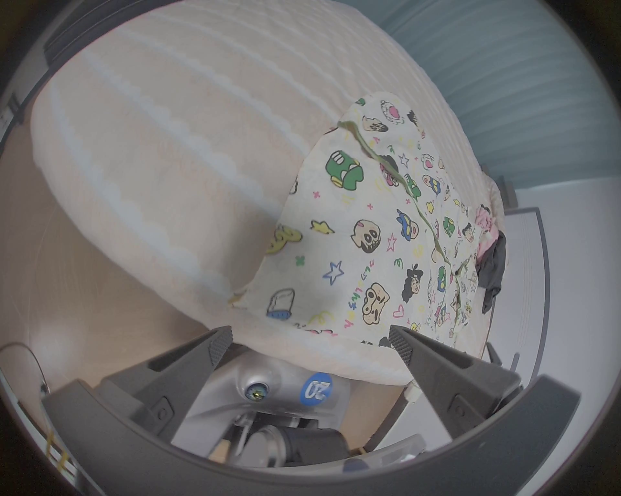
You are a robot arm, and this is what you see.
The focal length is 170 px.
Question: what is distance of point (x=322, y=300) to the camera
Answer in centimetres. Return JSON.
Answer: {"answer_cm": 15.3}

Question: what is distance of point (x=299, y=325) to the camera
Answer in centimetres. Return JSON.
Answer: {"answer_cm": 14.5}

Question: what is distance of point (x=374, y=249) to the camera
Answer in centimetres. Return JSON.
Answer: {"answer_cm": 18.7}

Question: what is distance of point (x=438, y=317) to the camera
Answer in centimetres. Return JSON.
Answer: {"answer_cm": 27.9}

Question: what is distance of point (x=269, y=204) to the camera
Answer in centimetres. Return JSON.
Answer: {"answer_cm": 14.1}

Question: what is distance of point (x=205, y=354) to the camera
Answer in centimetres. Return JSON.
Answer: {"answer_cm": 6.3}

